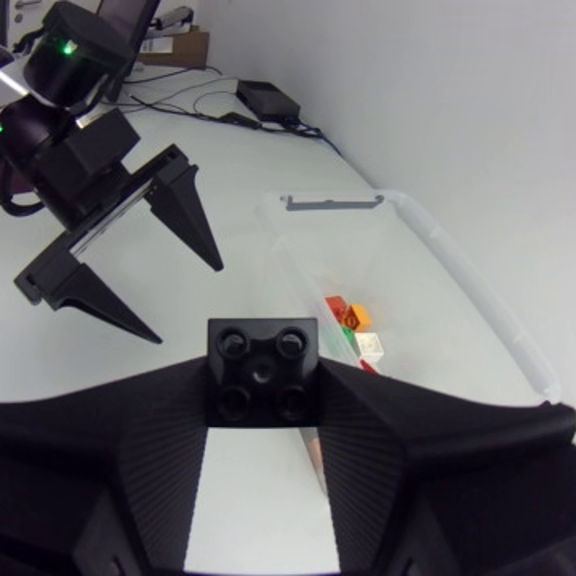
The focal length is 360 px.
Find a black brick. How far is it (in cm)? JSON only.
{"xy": [264, 356], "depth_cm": 9.5}
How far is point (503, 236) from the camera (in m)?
0.499
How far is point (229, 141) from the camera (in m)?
0.813
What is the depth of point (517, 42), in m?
0.380
